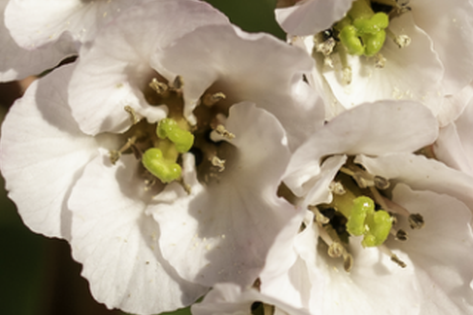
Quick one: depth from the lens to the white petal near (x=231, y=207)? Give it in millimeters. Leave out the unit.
103
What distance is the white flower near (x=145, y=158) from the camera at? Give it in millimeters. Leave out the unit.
104
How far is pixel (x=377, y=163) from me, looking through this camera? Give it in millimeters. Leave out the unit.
104
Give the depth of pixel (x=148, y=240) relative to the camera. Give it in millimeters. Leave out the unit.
103
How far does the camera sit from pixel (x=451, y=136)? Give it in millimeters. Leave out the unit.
103
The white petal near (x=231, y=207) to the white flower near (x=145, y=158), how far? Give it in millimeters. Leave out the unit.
8
